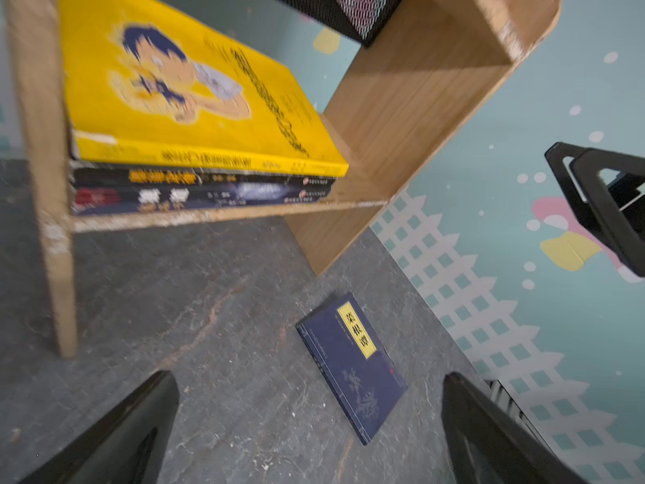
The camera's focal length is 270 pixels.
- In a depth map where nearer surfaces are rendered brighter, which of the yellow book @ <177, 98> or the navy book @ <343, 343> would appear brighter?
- The yellow book
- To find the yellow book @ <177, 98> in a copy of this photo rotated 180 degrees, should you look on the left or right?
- Right
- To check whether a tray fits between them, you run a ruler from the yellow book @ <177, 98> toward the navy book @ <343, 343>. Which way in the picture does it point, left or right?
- Right
